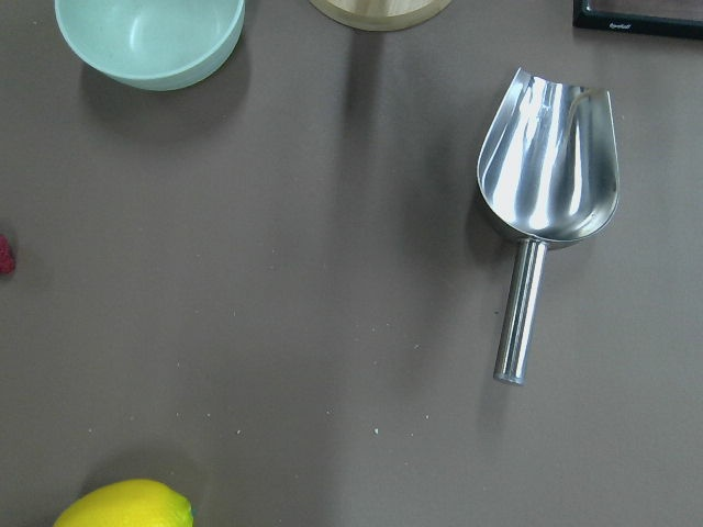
<question>Is distance camera to pixel 480,189 smaller than 0.2 metres?</question>
<answer>No.</answer>
<question>Give me the depth of pixel 633,189. Round it.</question>
<answer>0.38 metres.</answer>
<question>distance camera pixel 654,189
Round it.</question>
<answer>0.38 metres.</answer>
<question>Less than 0.15 metres between the lens and pixel 270,306?</question>
<answer>No.</answer>
<question>Tell me the distance between the camera and pixel 649,406. Round it.</question>
<answer>0.36 metres.</answer>
<question>Can you tell if pixel 103,332 is more than 0.5 metres away from the camera?</question>
<answer>No.</answer>
